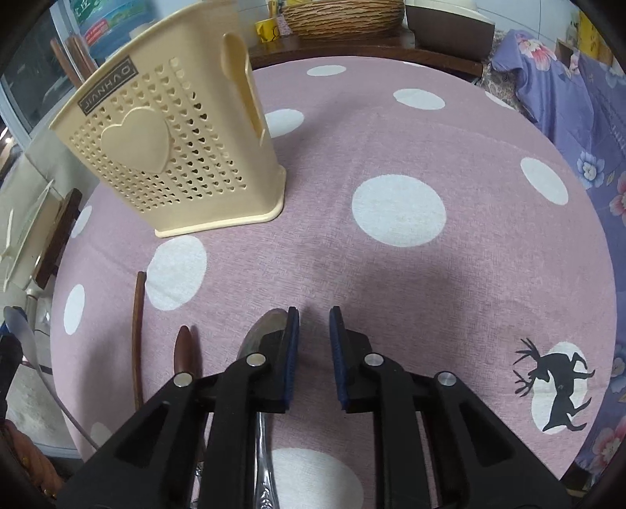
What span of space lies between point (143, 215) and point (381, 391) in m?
0.217

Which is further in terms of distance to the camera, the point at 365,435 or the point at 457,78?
the point at 457,78

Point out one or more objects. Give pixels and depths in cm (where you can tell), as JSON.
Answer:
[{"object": "pink polka-dot bench", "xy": [391, 274], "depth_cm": 14.3}, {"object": "shiny metal spoon", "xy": [262, 333]}, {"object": "long brown stick", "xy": [137, 333], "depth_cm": 14.9}]

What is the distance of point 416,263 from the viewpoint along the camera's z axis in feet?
0.471

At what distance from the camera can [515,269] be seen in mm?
125

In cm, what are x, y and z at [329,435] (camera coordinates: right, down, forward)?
(0.9, 9.9, 10.3)

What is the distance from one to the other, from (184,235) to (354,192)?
150 millimetres

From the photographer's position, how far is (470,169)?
0.572ft

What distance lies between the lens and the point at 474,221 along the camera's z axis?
150 mm

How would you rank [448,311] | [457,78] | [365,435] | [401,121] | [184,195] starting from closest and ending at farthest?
[365,435] < [448,311] < [184,195] < [401,121] < [457,78]

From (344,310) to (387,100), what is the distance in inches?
10.40

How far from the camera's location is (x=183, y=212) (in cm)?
17.1

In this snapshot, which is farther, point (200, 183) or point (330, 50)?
point (330, 50)

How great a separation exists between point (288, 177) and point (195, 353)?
0.519 feet

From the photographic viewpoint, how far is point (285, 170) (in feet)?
0.679

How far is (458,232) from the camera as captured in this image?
0.148 metres

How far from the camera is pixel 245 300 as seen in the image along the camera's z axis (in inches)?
5.97

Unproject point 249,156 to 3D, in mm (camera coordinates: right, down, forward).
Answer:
(-39, -58, 133)
